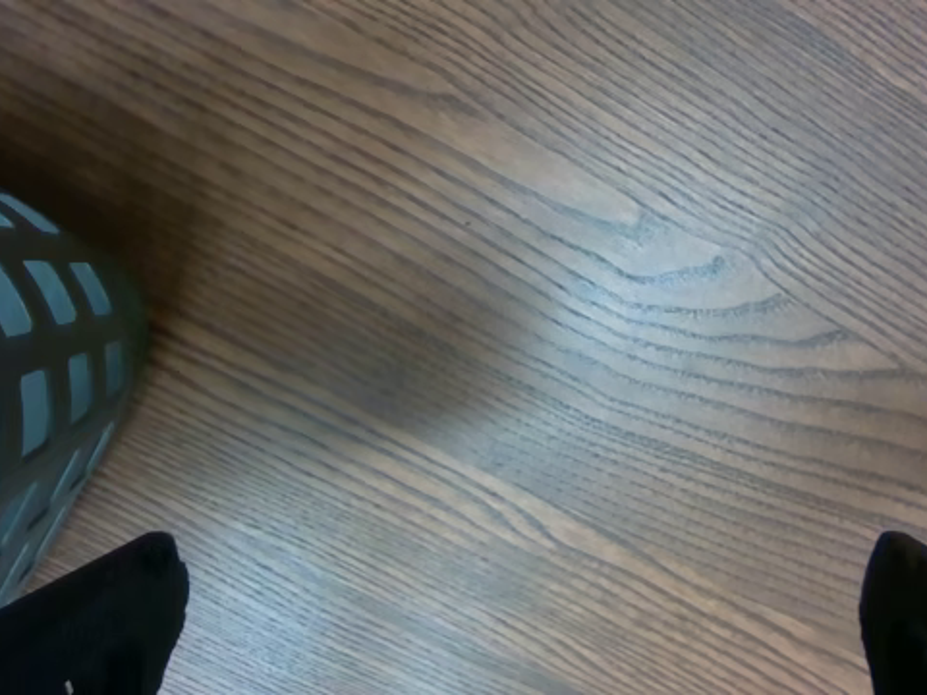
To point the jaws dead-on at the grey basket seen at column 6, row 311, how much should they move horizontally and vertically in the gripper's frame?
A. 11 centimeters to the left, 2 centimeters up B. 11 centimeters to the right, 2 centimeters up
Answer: A
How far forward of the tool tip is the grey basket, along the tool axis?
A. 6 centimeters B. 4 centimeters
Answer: A
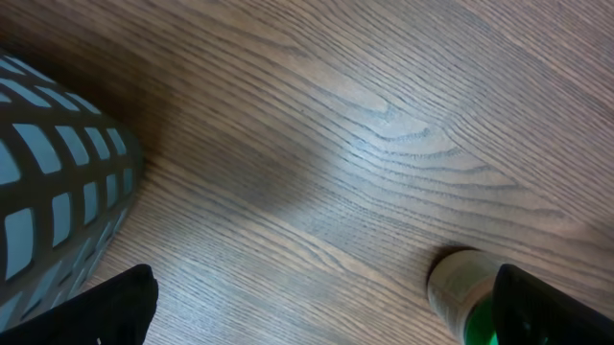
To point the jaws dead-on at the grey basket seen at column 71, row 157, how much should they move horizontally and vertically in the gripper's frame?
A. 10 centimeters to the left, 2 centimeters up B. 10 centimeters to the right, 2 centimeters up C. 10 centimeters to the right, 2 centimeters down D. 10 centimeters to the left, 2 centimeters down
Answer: A
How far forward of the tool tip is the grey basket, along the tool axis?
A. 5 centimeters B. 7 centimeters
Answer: A
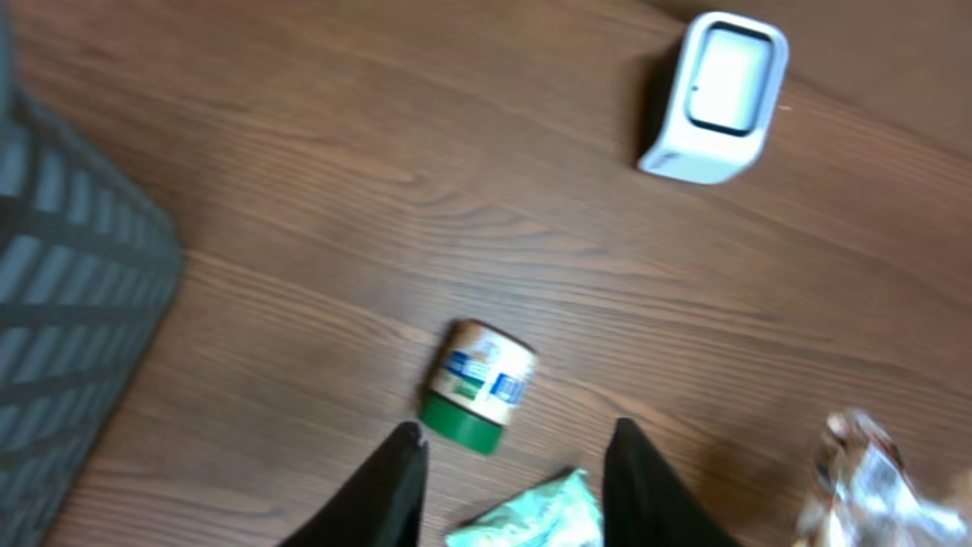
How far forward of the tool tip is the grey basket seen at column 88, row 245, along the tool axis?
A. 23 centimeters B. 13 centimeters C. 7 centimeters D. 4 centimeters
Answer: B
